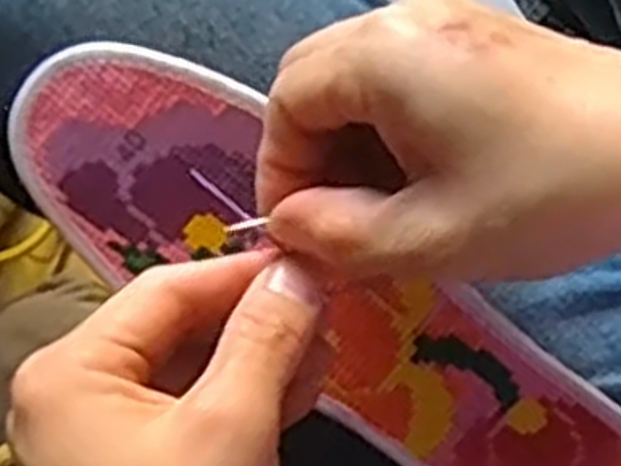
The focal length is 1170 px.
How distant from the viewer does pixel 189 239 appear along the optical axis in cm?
36.2

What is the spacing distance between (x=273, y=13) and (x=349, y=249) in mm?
97

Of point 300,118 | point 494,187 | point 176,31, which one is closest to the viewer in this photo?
point 494,187

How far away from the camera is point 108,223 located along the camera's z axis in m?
0.363

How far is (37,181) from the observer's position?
36.0 centimetres

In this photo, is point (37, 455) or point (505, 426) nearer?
point (37, 455)

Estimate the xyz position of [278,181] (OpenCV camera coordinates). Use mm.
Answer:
(-9, -14, 326)

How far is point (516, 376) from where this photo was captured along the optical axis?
36.2 centimetres

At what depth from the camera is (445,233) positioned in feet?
0.918

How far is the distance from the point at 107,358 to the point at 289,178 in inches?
2.70

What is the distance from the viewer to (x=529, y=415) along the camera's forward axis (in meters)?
0.365

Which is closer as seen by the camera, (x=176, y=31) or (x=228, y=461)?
(x=228, y=461)

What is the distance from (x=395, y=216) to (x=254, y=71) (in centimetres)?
9.0

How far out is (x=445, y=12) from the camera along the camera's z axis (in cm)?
28.7

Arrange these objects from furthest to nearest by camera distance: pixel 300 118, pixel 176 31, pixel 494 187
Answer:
1. pixel 176 31
2. pixel 300 118
3. pixel 494 187

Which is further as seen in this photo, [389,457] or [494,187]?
[389,457]

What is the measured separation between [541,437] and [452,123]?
136 millimetres

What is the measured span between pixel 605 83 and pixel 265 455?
12.2 centimetres

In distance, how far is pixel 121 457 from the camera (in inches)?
11.18

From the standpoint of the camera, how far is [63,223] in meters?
0.360

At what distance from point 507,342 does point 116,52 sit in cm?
14.7

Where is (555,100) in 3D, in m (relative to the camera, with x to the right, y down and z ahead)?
(0.057, -0.031, 0.269)

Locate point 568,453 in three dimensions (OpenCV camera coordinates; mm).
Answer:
(82, 70, 367)
